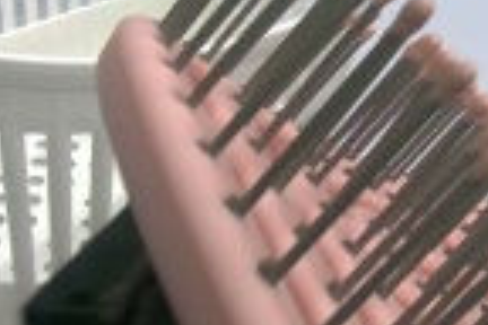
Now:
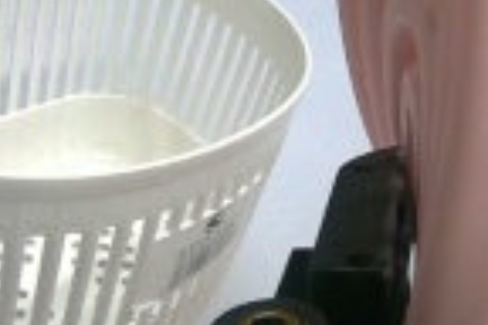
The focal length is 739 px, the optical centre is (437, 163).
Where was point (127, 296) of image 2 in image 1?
hidden
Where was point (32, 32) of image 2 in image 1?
out of view
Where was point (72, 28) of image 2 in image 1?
out of view
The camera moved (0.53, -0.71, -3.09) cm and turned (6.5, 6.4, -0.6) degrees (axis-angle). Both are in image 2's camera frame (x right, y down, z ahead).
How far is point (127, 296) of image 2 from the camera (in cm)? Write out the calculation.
Same point in image 1: hidden, so can't triangulate
Estimated depth ≈ 20.2 cm
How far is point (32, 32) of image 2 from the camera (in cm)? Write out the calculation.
Same point in image 1: out of view, so can't triangulate
Estimated depth ≈ 25.9 cm
